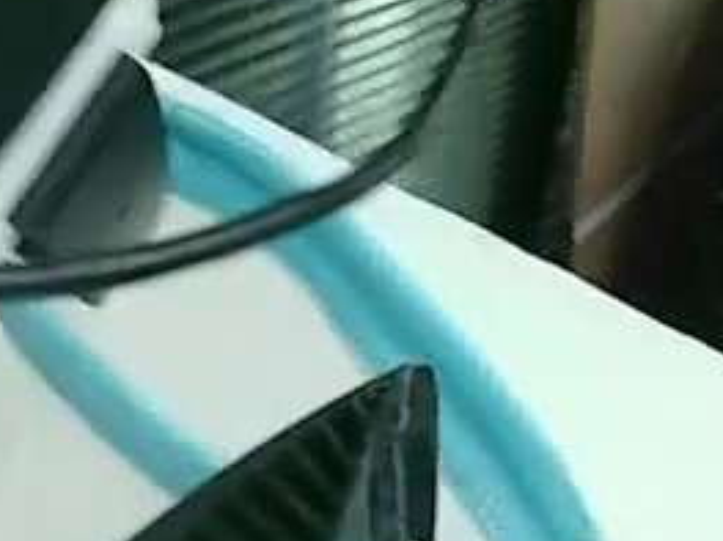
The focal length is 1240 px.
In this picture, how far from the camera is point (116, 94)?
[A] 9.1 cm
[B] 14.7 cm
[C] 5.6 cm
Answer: B
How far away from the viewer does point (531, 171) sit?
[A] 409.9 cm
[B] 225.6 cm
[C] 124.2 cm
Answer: C
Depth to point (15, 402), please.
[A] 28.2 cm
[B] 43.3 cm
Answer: B
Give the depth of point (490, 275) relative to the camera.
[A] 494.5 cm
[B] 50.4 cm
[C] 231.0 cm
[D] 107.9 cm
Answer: B
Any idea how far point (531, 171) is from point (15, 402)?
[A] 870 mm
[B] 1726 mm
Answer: A
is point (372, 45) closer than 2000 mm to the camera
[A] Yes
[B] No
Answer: A
